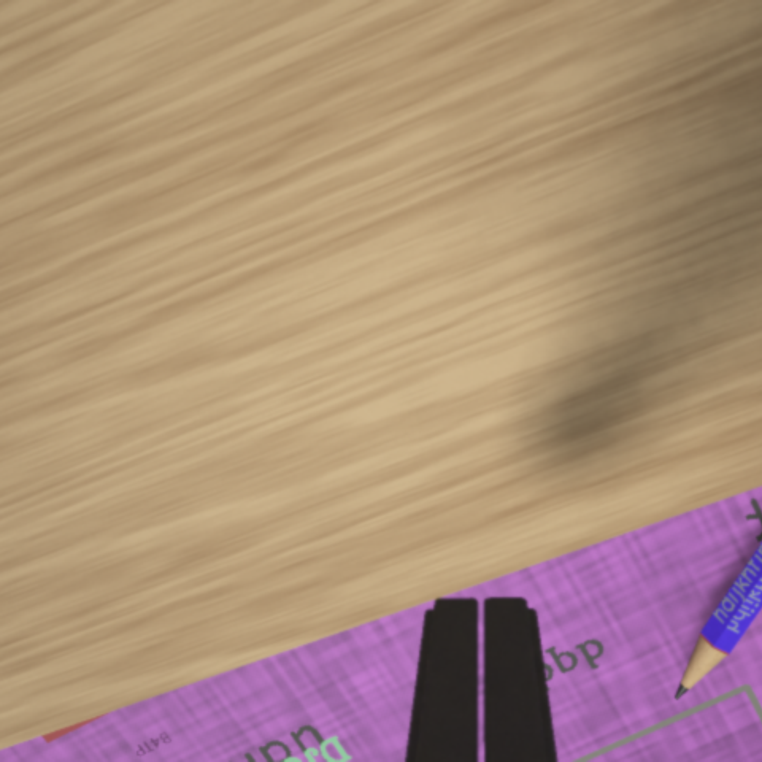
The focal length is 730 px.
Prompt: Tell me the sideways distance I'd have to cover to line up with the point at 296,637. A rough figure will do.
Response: Left: 4 centimeters

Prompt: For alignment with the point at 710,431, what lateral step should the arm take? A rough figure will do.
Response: Right: 4 centimeters

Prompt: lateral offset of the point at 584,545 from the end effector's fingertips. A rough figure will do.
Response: Right: 2 centimeters

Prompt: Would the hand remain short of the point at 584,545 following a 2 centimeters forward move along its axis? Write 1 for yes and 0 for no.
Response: 1

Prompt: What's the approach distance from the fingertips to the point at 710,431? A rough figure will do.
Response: 3 centimeters

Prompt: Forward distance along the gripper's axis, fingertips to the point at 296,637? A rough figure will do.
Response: 3 centimeters

